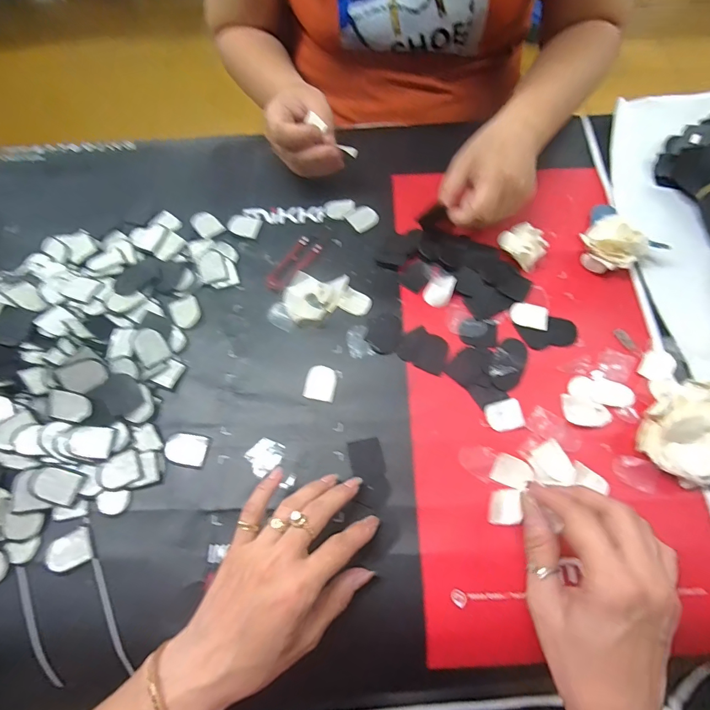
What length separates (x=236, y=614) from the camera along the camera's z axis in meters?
0.243

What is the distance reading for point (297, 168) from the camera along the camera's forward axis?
402 millimetres

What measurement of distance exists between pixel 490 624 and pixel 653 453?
0.178m

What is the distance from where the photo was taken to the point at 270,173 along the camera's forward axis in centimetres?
46.0

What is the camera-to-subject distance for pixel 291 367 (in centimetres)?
36.7

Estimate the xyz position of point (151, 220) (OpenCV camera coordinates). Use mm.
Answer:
(-209, -138, 422)

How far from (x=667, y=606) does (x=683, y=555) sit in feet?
0.402

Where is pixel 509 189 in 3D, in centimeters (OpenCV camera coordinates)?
(13.5, -14.5, 36.0)

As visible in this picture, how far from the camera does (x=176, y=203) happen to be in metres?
0.438

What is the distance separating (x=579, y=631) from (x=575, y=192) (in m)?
0.402

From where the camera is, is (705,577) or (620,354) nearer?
(705,577)

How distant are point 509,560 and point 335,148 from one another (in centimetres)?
38.3

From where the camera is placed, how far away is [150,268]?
39.8 centimetres

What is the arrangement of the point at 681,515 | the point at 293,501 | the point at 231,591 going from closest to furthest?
the point at 231,591
the point at 293,501
the point at 681,515

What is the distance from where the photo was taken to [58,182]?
445 mm

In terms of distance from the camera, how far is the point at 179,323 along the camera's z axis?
1.248 feet

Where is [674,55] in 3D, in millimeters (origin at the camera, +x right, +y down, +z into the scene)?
(1237, -1156, 1590)

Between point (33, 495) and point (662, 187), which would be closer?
point (33, 495)

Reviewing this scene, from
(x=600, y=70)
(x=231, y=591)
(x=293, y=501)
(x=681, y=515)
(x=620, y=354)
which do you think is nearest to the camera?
(x=231, y=591)

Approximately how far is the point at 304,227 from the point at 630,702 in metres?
0.426

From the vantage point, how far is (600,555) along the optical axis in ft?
0.744

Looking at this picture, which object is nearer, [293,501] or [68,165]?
[293,501]

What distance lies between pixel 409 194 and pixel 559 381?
237mm
